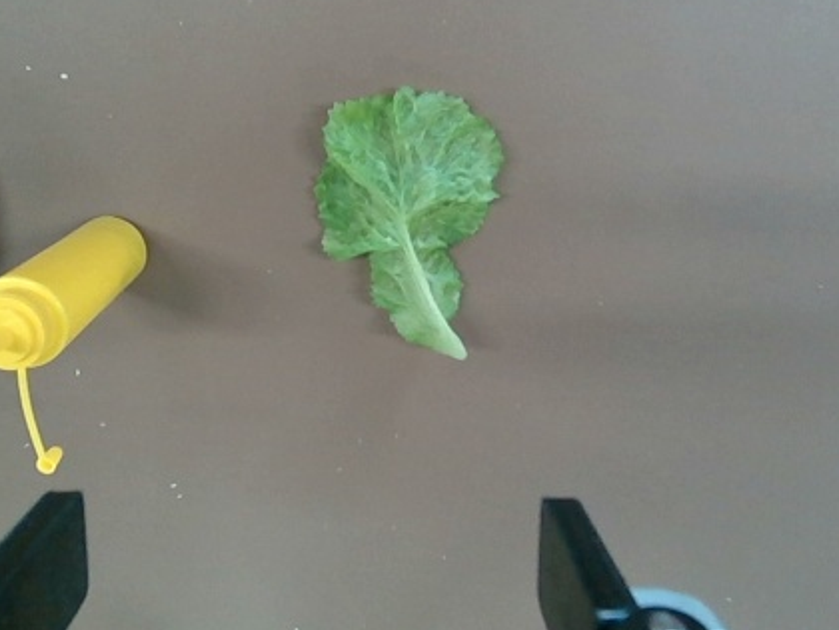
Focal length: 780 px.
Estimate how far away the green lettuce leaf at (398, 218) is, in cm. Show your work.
Physical span ≈ 13.7 cm
Opposite edges: (382, 307), (423, 93)
Span in pixels = sqrt((423 - 382)^2 + (307 - 93)^2) = 218 px
Depth = focal length * physical span / span in pixels = 780 * 13.7 / 218 = 49.0 cm
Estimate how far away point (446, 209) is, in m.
0.48
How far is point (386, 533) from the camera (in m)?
0.57
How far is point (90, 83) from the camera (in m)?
0.48
